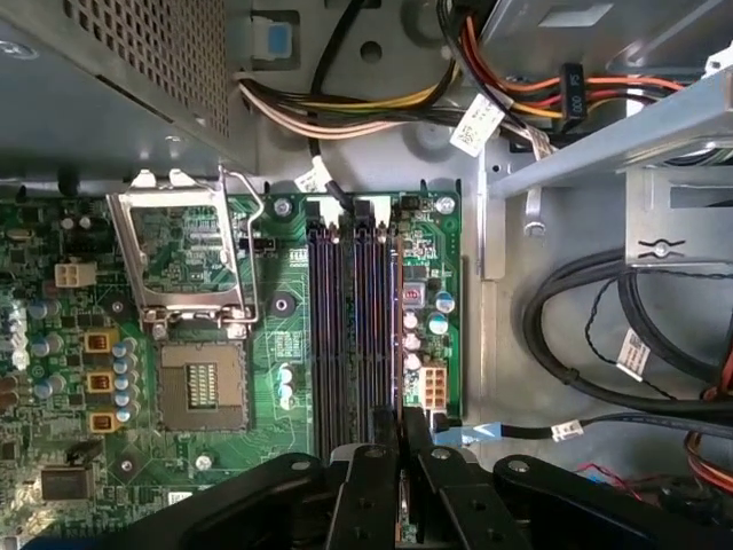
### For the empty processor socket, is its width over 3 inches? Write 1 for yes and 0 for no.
0

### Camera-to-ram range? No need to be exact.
about 8 inches

